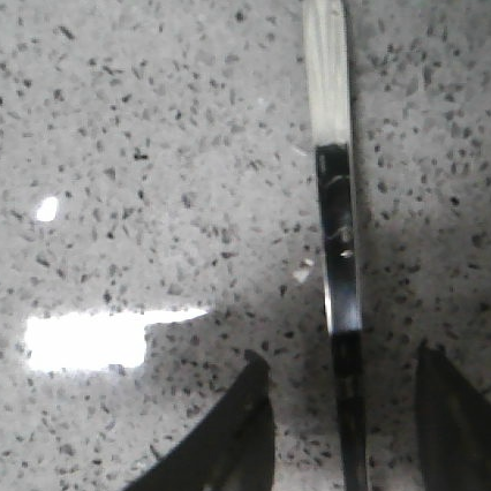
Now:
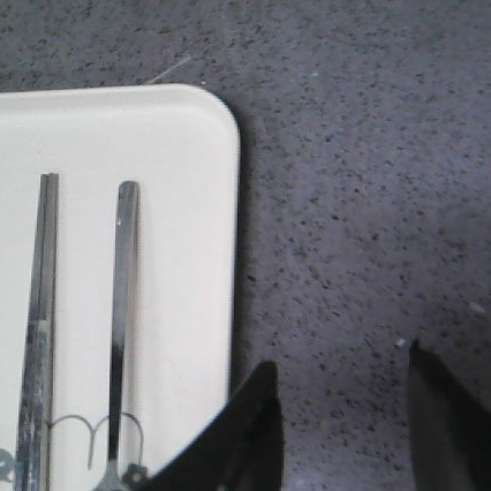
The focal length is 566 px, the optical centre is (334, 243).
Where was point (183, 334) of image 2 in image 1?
out of view
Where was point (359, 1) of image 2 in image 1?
out of view
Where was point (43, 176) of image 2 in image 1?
out of view
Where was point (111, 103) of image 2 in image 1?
out of view
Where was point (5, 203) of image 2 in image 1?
out of view
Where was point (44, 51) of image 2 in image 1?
out of view
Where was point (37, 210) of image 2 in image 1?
out of view
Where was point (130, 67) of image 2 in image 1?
out of view
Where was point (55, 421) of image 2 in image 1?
out of view
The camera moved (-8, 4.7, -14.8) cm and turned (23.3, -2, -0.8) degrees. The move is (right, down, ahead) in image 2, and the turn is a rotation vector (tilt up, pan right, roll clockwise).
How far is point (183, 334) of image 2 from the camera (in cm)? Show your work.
In image 1: out of view, so can't triangulate
Depth ≈ 26.1 cm
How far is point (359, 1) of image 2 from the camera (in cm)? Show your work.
In image 1: out of view, so can't triangulate
Depth ≈ 30.8 cm
